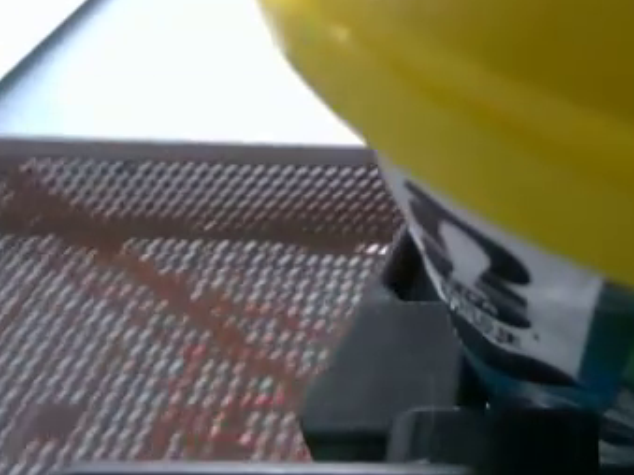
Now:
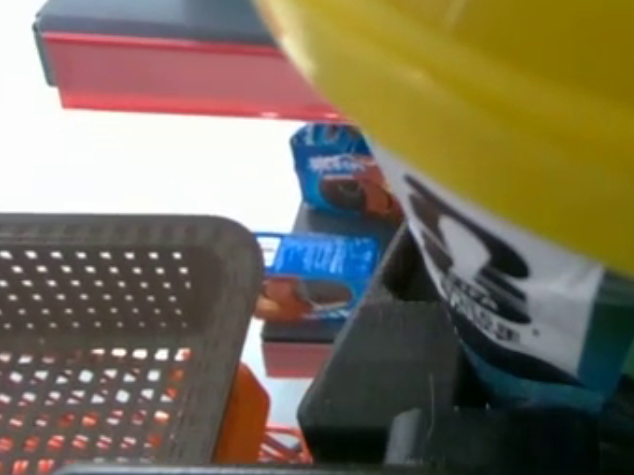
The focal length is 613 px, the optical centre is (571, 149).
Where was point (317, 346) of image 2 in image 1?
hidden
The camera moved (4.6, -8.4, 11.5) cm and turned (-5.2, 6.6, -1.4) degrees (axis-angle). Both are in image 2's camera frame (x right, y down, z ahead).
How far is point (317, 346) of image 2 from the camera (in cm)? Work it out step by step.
Match in image 1: hidden, so can't triangulate
Depth by eye ≈ 63.1 cm
